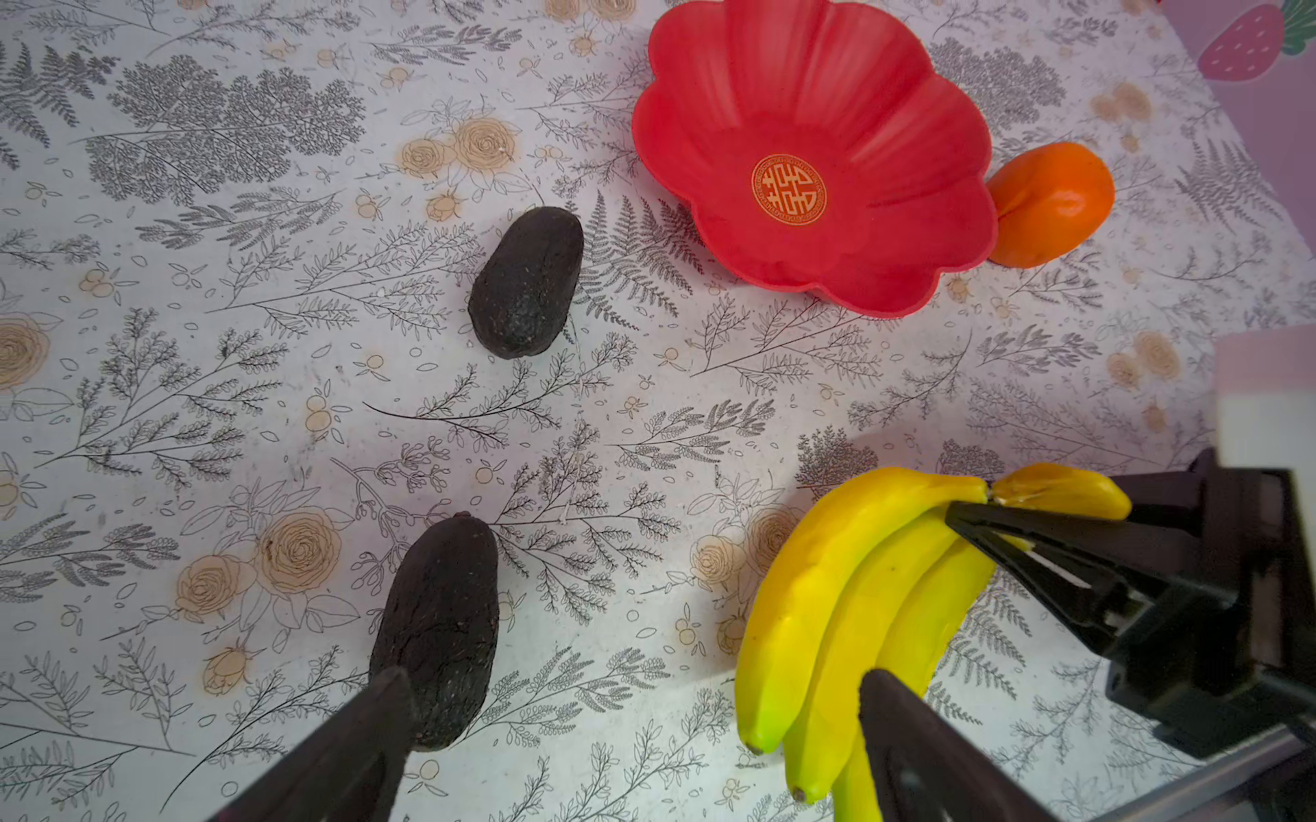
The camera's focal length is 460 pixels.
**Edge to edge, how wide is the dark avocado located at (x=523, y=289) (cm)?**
approx. 4.8 cm

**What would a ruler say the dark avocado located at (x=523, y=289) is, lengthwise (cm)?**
approx. 8.4 cm

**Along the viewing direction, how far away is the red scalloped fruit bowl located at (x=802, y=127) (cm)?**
approx. 34.4 cm

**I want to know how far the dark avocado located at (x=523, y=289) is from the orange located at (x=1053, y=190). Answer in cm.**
approx. 34.0 cm

